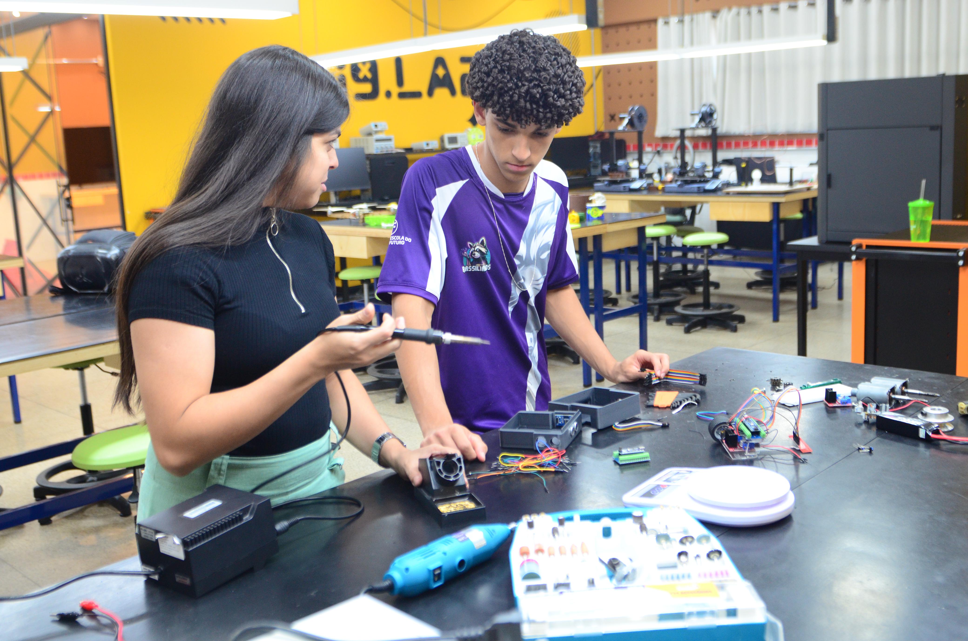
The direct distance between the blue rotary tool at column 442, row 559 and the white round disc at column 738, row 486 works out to 0.38 m.
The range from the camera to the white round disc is 1.41 m.
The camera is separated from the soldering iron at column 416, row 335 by 1.39 m.
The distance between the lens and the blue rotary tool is 1.27 m.
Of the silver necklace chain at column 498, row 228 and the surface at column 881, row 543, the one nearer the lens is the surface at column 881, row 543.
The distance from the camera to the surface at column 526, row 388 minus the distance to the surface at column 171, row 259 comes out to 0.49 m.
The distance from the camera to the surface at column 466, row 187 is 1.87 m.
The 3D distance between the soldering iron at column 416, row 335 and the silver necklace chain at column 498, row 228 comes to 0.53 m.
